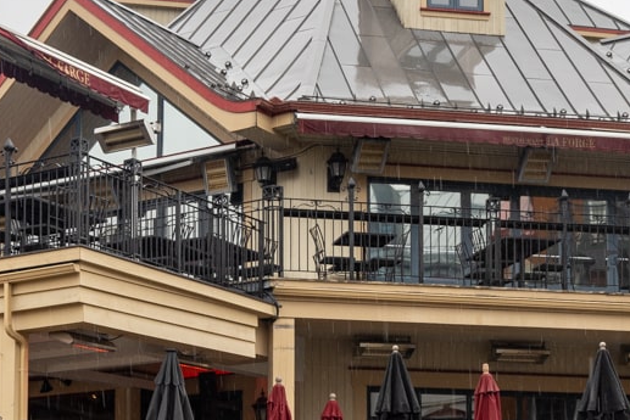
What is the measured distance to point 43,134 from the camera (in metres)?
22.8

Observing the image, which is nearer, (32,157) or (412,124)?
(412,124)

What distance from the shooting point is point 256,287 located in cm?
1799

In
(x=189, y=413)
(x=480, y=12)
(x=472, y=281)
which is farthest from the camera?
(x=480, y=12)

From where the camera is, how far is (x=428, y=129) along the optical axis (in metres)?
19.2

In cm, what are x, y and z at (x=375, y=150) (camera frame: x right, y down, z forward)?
(73, -72, 1982)

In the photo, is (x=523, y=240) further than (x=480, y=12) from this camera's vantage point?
No

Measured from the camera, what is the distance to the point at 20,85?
867 inches

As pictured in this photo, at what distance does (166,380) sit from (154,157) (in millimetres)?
6215

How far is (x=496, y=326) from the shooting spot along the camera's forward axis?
727 inches

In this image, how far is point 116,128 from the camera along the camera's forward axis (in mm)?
19699

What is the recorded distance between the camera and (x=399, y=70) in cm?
2110

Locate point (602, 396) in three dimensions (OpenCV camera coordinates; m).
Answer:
(2.75, 1.79, 15.96)

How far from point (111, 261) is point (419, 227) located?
474 centimetres

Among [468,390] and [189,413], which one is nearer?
[189,413]

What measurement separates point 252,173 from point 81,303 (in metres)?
5.54

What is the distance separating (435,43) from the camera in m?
22.0

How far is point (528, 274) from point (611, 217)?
7.23ft

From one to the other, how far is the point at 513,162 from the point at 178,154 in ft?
13.7

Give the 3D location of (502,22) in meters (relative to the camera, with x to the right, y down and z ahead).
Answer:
(2.56, -2.56, 22.53)

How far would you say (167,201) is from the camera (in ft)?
56.1

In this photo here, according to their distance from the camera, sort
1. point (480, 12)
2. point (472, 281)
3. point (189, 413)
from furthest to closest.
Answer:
point (480, 12)
point (472, 281)
point (189, 413)

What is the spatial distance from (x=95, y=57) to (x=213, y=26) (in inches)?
82.8
